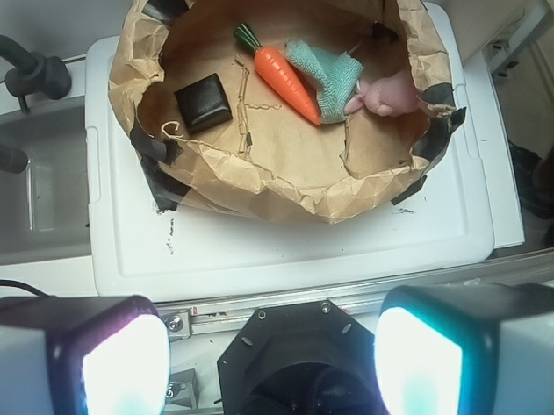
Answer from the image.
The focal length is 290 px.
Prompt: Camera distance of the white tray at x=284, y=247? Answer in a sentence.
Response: The white tray at x=284, y=247 sits about 29 cm away.

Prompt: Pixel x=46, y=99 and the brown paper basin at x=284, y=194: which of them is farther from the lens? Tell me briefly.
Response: Looks like pixel x=46, y=99.

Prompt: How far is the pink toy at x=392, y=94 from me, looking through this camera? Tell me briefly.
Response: Roughly 26 cm.

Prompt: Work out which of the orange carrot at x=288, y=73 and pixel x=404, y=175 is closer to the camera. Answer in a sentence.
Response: I'd say pixel x=404, y=175.

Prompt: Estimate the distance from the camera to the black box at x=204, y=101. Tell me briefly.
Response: Close to 28 cm.

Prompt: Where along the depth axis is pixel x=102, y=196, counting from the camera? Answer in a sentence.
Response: The depth is 29 cm.

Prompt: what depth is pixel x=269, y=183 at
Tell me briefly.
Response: About 18 cm from the camera.

